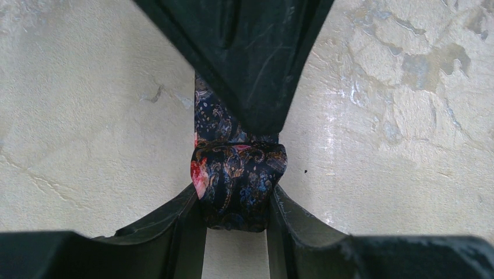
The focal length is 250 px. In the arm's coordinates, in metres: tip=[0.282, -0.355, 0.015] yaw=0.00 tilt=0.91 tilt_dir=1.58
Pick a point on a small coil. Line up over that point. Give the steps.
Small coil: at (237, 182)
Going straight down, the gripper lands at: (237, 181)
Gap right in the image ≈ 0.002 m
Gap up in the image ≈ 0.003 m
Image right, in the arm's axes = (cos(yaw), sin(yaw)) = (cos(0.00), sin(0.00)) = (1.000, 0.000)
Image up, in the arm's axes = (-sin(yaw), cos(yaw)) = (0.000, 1.000)
Move = gap right · image right + gap up · image up = 0.002 · (1.000, 0.000) + 0.003 · (0.000, 1.000) = (0.002, 0.003) m
Goal = tip + move = (0.282, -0.355) + (0.002, 0.003) = (0.284, -0.352) m
Length of the move = √(0.002² + 0.003²) = 0.004 m
Lined up already (within 0.02 m)? 0.004 < 0.02, so yes
